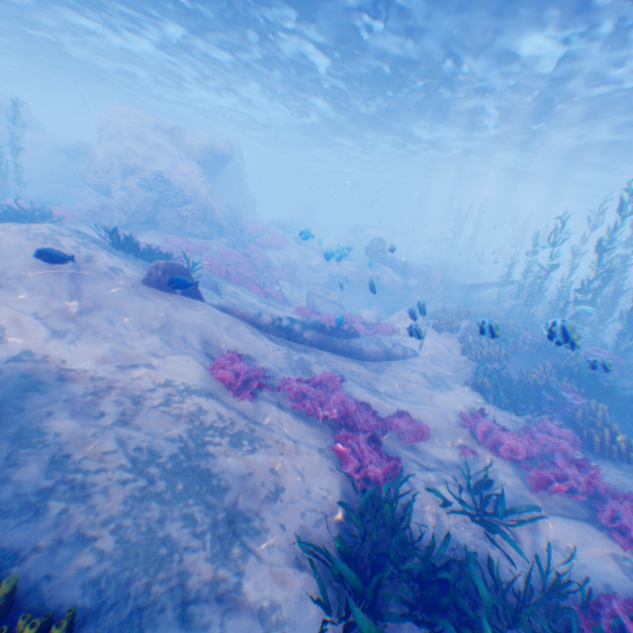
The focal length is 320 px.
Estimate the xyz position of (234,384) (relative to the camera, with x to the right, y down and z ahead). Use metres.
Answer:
(-1.94, 1.61, 7.53)

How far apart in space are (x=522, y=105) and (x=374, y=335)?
1715cm

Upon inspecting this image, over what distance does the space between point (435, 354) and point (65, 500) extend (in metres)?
12.8

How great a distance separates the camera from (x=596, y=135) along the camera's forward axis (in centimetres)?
2122

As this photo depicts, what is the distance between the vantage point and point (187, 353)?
25.8 ft

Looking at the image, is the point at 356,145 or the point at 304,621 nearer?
the point at 304,621

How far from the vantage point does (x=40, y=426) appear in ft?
17.4

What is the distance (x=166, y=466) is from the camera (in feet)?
17.9

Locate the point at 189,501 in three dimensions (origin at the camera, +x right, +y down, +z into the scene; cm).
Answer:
(-206, 301, 513)

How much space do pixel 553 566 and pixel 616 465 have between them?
4.43m

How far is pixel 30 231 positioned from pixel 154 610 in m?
9.65

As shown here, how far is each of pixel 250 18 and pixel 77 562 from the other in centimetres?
2023

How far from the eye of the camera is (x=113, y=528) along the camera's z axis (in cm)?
445

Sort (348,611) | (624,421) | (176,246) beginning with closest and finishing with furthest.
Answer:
1. (348,611)
2. (624,421)
3. (176,246)

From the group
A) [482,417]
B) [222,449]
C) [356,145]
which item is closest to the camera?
[222,449]

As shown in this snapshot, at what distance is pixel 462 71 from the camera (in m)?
16.1

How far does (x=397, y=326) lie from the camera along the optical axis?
15.8 metres

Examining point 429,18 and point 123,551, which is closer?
point 123,551

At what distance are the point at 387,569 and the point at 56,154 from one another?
38760mm

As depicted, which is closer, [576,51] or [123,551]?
[123,551]

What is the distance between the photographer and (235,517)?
517 cm

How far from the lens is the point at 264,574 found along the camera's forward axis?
4586 mm

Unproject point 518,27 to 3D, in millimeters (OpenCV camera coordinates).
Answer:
(7659, -10954, 11984)
